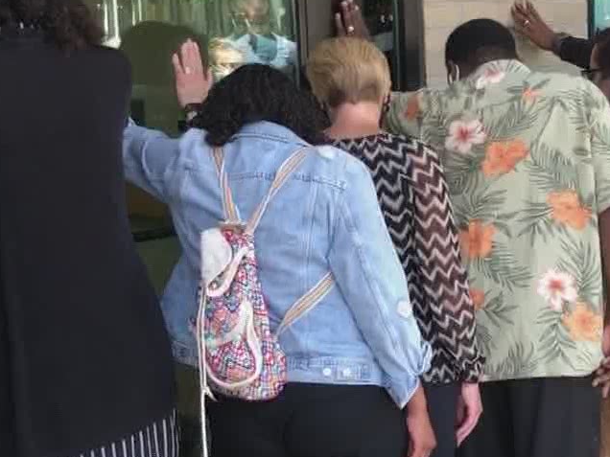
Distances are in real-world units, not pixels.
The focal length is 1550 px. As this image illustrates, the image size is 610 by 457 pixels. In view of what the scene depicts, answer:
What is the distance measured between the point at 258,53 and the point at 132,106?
506 mm

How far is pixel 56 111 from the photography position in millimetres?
3364

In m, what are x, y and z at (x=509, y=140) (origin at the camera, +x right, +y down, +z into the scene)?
(0.53, -0.23, 4.02)

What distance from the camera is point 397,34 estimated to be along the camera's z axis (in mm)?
5400

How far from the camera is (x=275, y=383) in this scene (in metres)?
3.53

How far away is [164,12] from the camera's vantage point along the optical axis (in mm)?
4909

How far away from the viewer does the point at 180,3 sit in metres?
4.95

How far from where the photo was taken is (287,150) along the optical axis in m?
3.57

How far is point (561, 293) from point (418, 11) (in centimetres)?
161

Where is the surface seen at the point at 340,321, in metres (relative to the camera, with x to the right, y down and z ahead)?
(0.08, 0.21, 3.58)

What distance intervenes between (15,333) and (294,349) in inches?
24.2

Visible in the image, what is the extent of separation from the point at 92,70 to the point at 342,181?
592 millimetres

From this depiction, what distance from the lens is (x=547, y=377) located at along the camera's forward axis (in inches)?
158

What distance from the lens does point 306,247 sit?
3.55 metres

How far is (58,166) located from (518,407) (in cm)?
143

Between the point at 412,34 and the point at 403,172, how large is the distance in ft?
5.39

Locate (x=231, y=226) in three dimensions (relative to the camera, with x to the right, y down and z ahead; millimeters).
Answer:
(-161, -4, 3532)

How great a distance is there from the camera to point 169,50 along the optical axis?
16.1ft
